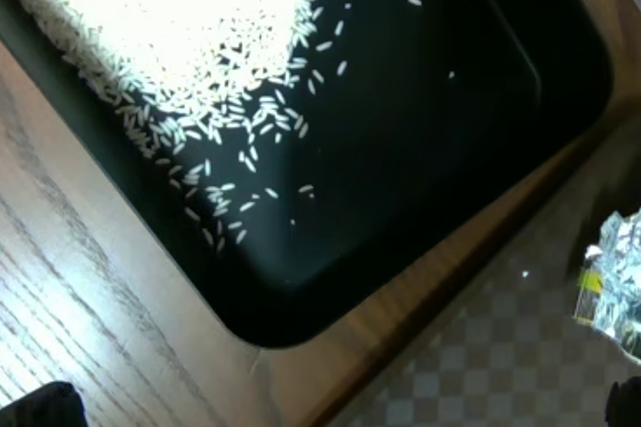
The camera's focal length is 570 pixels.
(1) With the least rotation, the arm should get the black tray located at x=427, y=140 off the edge of the image. Should the camera yaw left or right?
(1) left (2) right
Solution: (1)
(2) If a pan meant to centre the black tray located at x=427, y=140 went the wrong way, which edge of the view would the black tray located at x=427, y=140 drift toward, right or left?
(1) right (2) left
Solution: (1)
